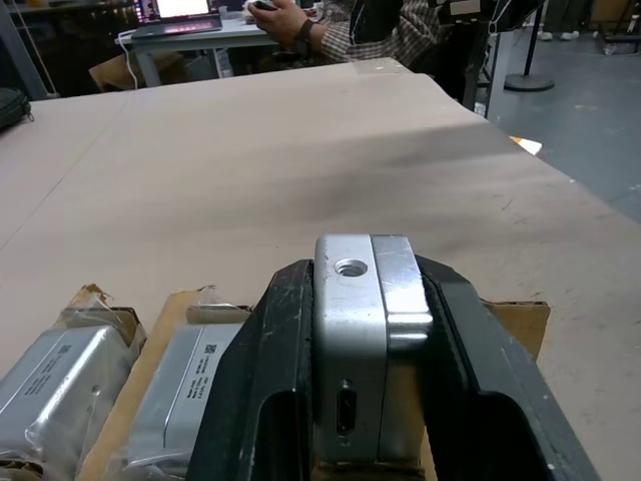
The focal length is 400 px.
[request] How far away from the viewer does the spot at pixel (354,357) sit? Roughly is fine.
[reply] Relative to the camera, the spot at pixel (354,357) sits at a depth of 3 inches.
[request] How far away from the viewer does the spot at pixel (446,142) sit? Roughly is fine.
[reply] Relative to the camera, the spot at pixel (446,142) sits at a depth of 13 inches.
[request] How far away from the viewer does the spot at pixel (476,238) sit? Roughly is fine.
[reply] Relative to the camera, the spot at pixel (476,238) sits at a depth of 9 inches.
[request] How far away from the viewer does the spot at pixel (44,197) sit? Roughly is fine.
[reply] Relative to the camera, the spot at pixel (44,197) sits at a depth of 13 inches.
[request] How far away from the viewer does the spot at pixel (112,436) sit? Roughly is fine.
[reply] Relative to the camera, the spot at pixel (112,436) sits at a depth of 4 inches.
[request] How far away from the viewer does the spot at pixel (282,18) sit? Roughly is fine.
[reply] Relative to the camera, the spot at pixel (282,18) sits at a depth of 33 inches.
